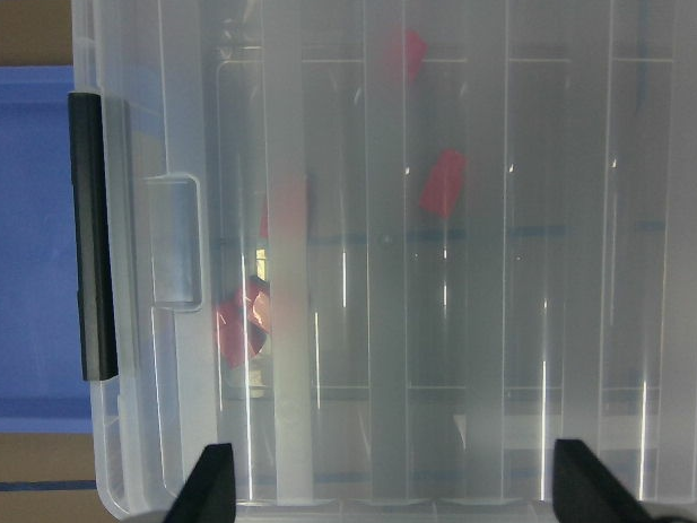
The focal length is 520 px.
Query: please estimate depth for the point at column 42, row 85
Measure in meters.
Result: 0.469 meters
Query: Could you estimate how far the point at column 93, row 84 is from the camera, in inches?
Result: 11.7 inches
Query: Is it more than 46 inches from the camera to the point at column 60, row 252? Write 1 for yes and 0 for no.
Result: 0
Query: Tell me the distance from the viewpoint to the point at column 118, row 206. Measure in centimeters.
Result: 31.0 centimeters
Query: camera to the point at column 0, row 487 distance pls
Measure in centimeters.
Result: 51.9 centimeters
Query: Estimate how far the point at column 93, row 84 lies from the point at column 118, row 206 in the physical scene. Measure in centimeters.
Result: 6.9 centimeters
